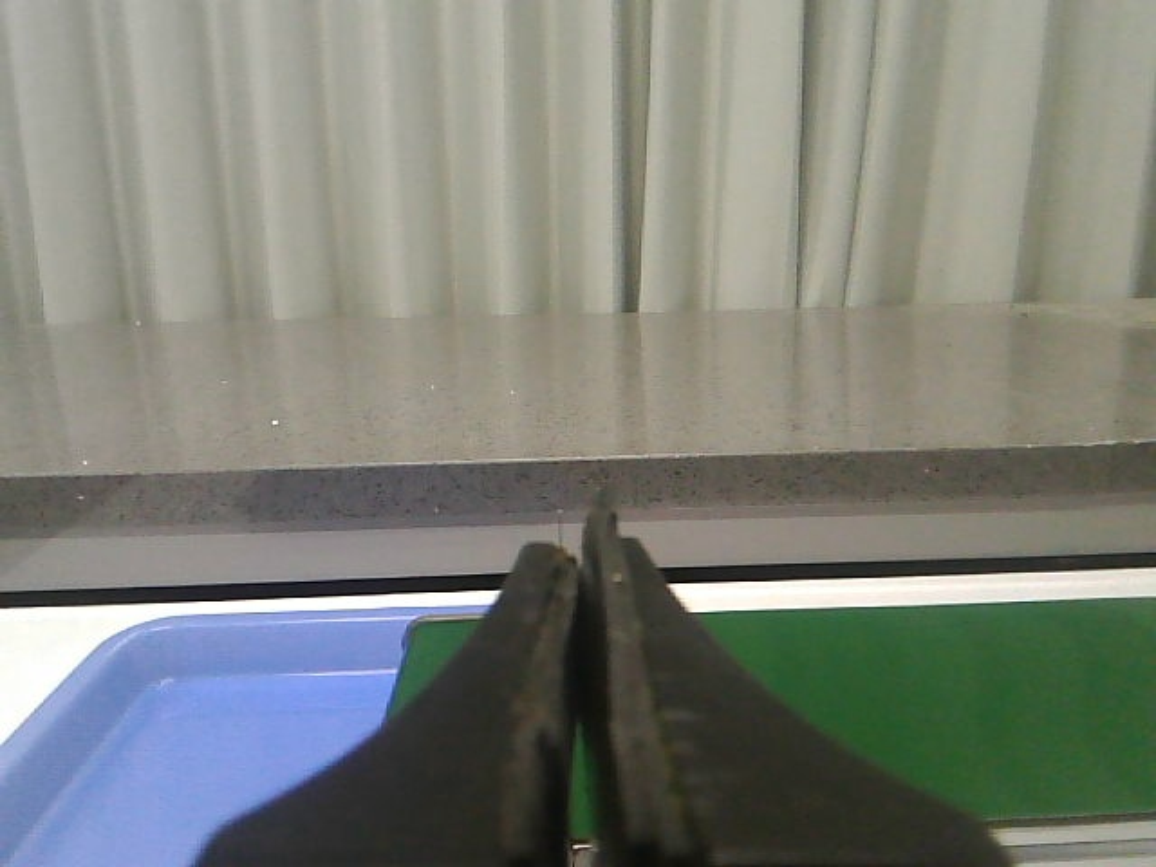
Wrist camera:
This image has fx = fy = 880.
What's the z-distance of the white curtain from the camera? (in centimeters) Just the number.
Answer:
113.2
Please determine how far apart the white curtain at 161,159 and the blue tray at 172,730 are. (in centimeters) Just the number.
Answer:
86.9
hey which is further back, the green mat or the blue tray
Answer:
blue tray
